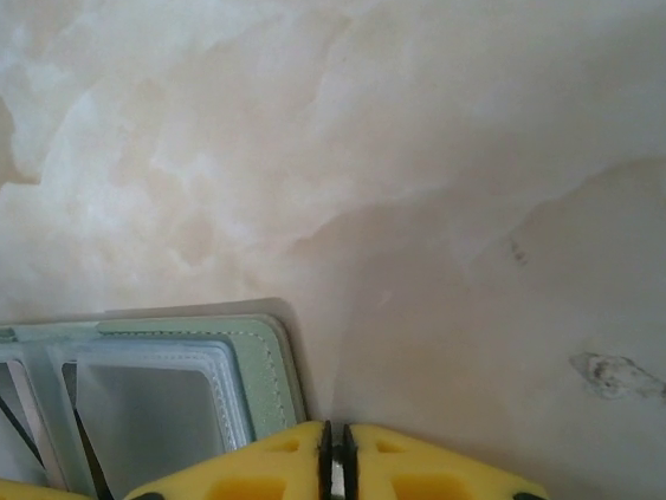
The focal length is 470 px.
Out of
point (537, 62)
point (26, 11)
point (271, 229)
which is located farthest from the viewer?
point (26, 11)

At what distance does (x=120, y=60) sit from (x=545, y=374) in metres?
0.10

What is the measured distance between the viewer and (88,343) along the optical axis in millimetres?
122

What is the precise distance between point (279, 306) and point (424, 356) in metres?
0.03

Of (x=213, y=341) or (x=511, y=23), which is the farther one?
(x=213, y=341)

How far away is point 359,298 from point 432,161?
0.089ft

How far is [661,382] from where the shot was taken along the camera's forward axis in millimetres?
63

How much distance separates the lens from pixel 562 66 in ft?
0.20

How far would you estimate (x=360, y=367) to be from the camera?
0.282ft

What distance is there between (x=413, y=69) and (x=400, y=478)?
0.202ft

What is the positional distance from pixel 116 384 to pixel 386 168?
0.297 ft

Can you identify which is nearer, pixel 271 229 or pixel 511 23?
pixel 511 23

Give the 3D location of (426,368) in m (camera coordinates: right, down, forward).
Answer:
(0.016, 0.020, 0.079)

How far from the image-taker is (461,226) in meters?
0.07

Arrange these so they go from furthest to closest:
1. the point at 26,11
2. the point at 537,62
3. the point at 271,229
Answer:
the point at 26,11
the point at 271,229
the point at 537,62

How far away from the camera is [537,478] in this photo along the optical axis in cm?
7.4

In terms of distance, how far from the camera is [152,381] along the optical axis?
0.11m

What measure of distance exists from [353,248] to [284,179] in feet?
0.06

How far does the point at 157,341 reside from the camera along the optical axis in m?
0.11

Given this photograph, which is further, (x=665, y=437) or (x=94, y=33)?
(x=94, y=33)

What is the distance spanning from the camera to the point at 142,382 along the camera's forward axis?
11.2cm

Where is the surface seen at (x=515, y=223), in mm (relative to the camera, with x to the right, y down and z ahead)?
(27, -4, 68)

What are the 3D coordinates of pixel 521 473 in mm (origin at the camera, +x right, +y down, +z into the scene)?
(31, 37, 75)
